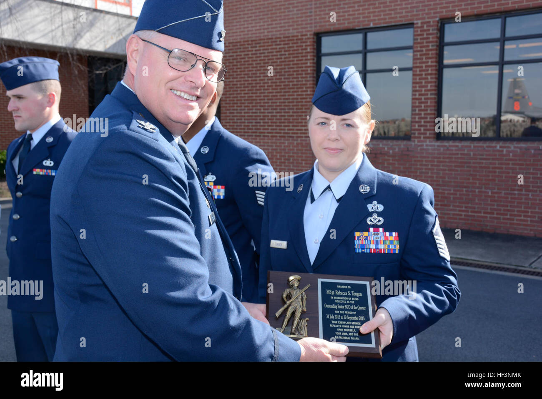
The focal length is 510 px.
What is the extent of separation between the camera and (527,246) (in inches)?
369

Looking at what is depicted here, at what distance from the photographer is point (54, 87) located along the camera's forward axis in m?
4.24

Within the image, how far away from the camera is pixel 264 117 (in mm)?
13508

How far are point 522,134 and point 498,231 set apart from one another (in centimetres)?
202

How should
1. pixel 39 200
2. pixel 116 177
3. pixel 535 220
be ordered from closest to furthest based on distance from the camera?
pixel 116 177 < pixel 39 200 < pixel 535 220

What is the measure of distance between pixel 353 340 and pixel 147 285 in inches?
39.1

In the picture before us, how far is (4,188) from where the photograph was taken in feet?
52.7

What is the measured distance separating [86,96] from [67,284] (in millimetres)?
20971

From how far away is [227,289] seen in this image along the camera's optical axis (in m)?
2.01

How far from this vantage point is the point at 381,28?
1173 centimetres

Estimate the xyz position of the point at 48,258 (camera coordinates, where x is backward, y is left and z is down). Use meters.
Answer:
(-3.97, 1.75, 0.47)

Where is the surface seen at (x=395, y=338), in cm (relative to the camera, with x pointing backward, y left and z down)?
(-225, -55, 62)

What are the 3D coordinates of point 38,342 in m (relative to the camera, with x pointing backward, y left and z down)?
(-3.88, 1.79, 1.09)

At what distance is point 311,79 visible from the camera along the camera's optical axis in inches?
500

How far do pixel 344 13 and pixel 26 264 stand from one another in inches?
398

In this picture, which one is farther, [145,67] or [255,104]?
[255,104]

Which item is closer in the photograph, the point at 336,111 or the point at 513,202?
the point at 336,111

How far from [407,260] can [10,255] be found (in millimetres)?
3201

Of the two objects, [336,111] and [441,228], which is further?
[441,228]

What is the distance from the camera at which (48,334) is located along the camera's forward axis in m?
3.85

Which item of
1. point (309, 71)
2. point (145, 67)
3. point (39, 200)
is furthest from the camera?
point (309, 71)

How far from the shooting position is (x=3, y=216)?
41.1 feet

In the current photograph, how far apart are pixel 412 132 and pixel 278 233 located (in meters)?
9.22
